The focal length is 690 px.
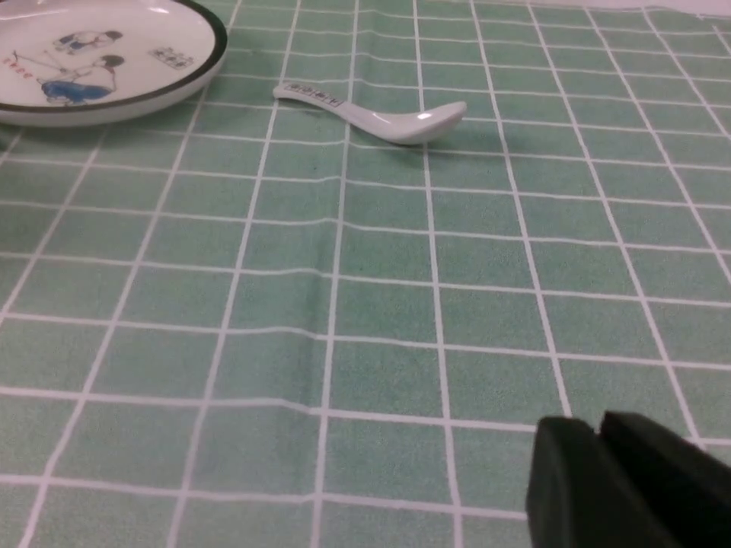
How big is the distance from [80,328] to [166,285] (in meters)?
0.043

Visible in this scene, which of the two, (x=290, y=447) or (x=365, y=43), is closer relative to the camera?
(x=290, y=447)

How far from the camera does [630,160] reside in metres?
0.428

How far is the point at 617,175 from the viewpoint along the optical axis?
0.416 m

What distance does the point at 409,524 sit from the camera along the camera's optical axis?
24.0 cm

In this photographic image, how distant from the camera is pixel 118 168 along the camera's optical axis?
15.20 inches

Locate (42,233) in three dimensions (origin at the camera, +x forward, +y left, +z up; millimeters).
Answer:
(340, 161, 20)

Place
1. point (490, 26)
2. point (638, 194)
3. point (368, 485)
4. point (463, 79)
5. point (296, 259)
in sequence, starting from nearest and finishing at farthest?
point (368, 485) < point (296, 259) < point (638, 194) < point (463, 79) < point (490, 26)

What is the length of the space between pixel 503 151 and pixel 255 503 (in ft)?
0.890

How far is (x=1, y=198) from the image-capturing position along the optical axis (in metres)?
0.359

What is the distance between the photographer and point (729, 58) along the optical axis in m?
0.543

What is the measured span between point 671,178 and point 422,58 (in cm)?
19.7

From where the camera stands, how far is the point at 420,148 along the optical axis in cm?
42.2

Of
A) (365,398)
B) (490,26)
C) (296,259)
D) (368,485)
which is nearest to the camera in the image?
(368,485)

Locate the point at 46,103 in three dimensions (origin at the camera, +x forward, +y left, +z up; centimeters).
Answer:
(42.0, 19.5, 10.4)

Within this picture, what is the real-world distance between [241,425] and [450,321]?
10.7 cm

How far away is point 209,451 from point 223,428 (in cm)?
1.1

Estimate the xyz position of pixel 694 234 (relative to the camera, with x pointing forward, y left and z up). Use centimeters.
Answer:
(37.8, -17.6, 2.1)

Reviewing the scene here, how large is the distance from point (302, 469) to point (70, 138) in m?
0.262

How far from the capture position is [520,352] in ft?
1.001

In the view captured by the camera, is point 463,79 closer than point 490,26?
Yes

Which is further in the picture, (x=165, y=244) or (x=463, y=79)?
(x=463, y=79)

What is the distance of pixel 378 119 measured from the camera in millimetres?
423
